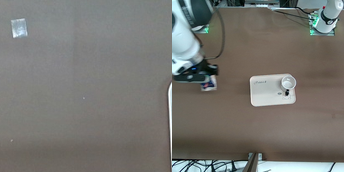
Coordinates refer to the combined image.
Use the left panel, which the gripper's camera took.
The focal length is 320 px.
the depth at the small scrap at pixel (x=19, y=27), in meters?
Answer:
~0.540 meters
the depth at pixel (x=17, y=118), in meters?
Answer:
~0.542 meters
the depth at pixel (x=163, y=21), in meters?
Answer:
~0.571 meters
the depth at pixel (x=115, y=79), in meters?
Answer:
~0.563 meters
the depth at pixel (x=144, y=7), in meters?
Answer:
~0.566 meters
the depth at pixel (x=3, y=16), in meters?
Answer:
~0.537 meters
